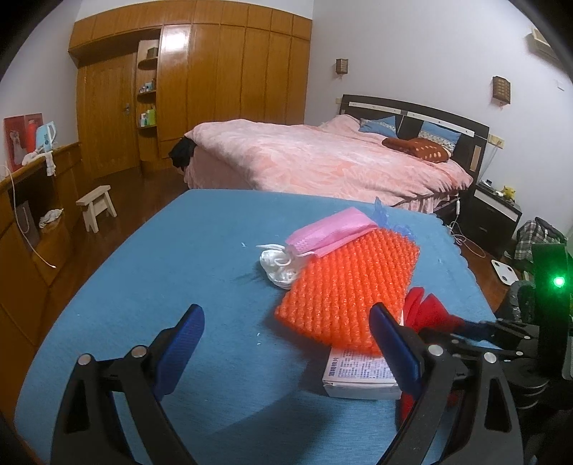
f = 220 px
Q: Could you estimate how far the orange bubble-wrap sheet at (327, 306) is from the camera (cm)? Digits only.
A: 16.0
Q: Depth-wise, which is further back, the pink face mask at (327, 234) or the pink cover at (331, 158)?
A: pink cover
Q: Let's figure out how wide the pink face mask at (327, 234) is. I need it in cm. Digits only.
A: 3.2
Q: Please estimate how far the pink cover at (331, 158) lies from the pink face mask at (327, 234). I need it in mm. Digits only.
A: 557
